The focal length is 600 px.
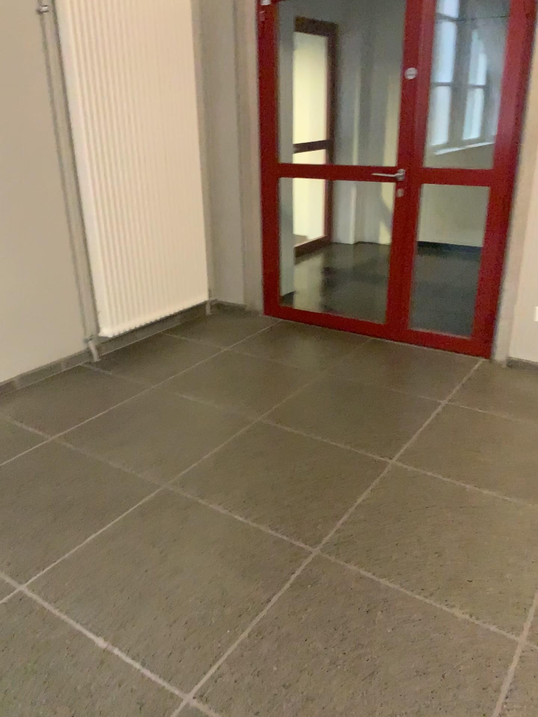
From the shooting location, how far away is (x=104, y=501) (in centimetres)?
238

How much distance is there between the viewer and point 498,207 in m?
3.31

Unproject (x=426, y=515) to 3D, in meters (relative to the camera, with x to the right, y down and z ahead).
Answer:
(0.60, 0.62, 2.26)

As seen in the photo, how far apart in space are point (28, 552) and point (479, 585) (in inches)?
60.4

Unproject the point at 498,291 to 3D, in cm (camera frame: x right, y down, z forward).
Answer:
(134, -34, 346)

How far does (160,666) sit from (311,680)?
1.38 ft

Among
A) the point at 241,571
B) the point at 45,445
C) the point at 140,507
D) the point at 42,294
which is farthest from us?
the point at 42,294

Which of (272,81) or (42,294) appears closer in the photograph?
(42,294)

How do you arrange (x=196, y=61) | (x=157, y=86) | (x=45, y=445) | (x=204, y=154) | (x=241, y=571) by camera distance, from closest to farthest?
(x=241, y=571), (x=45, y=445), (x=157, y=86), (x=196, y=61), (x=204, y=154)

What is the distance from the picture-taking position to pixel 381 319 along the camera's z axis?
4.19m

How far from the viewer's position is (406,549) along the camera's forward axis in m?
2.09

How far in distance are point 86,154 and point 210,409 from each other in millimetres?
1582

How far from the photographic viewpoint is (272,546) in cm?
212

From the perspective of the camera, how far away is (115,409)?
3.13 metres

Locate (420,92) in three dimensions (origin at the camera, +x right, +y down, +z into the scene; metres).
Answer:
(0.88, -1.49, 3.45)

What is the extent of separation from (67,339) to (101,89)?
1.44 m

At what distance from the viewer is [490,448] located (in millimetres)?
2674

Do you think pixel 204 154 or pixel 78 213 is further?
pixel 204 154

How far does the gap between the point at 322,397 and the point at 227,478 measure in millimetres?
888

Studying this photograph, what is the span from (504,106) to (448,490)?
207cm

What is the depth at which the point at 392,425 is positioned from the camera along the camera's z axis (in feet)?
9.54

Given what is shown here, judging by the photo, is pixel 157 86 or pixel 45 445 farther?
pixel 157 86

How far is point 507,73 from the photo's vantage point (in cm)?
313
